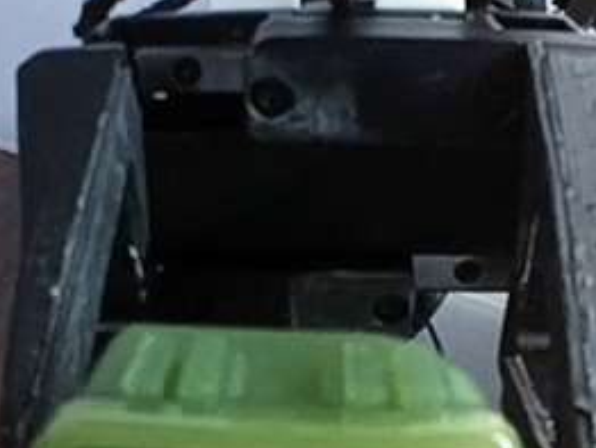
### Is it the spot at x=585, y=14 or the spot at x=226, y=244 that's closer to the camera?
spot at x=226, y=244

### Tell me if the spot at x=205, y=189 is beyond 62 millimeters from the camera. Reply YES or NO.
YES

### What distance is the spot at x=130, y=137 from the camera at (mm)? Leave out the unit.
125

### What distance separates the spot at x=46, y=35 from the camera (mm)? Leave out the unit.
721

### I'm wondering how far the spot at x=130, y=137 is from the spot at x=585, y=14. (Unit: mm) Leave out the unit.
413

